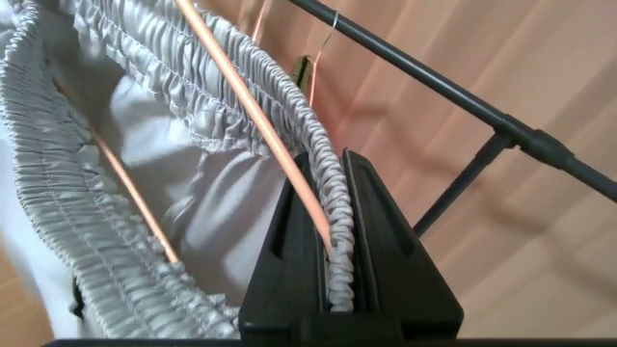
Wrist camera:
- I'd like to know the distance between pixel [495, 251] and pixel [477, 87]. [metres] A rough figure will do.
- 0.36 meters
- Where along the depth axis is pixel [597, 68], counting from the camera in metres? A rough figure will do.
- 0.46 meters
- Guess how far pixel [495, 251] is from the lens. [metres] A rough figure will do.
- 0.68 meters
